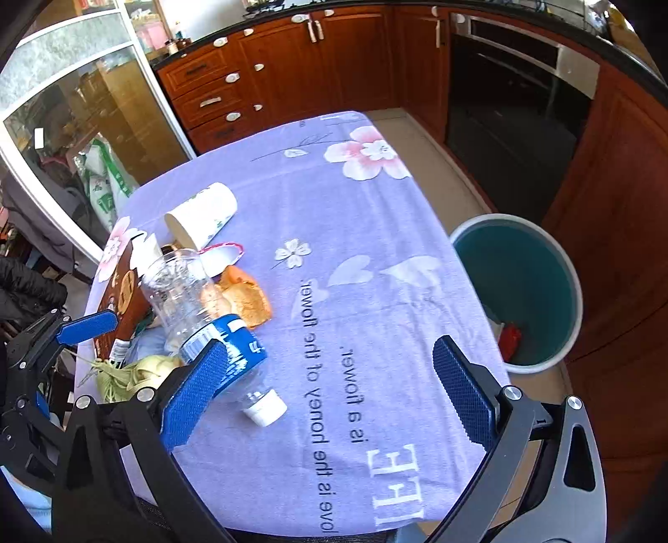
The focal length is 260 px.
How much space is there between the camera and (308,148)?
396mm

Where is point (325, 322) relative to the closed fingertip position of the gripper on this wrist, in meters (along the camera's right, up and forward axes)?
(-0.006, -0.013, 0.102)

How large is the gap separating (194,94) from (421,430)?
1538 mm

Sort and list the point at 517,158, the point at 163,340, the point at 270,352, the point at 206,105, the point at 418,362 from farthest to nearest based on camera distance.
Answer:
the point at 206,105, the point at 517,158, the point at 163,340, the point at 270,352, the point at 418,362

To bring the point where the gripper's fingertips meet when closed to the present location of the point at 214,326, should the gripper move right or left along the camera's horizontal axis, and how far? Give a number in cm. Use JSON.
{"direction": "left", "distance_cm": 8.5}

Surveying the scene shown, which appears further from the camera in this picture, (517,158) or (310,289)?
(517,158)

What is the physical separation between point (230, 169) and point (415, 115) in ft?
3.79

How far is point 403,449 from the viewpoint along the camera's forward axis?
6.28 inches

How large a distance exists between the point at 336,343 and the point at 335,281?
0.208ft

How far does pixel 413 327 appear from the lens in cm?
21.4

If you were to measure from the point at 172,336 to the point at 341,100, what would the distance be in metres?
1.42

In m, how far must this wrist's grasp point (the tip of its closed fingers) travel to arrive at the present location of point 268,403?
0.09

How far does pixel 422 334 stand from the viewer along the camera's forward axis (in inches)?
8.21

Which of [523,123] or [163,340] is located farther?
[523,123]

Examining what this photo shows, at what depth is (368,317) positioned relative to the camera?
0.23m

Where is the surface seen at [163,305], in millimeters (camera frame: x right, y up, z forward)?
(-131, -29, 169)

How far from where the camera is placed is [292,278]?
262 mm

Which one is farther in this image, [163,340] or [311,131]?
[311,131]

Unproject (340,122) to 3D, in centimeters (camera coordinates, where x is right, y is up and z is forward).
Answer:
(1.8, 27.9, 43.4)

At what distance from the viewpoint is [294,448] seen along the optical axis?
6.77 inches

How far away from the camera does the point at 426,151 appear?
1083 mm

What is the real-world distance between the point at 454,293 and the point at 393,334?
72 mm

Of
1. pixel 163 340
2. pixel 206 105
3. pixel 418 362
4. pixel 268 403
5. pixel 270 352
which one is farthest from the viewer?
pixel 206 105

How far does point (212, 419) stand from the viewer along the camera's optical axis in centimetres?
19.3

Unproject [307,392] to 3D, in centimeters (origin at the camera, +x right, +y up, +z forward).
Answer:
(-2.0, -10.4, 19.9)

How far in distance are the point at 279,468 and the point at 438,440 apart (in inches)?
5.18

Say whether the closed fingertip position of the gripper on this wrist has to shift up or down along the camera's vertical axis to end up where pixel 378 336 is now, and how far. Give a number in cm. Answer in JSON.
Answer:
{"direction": "down", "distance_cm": 2.2}
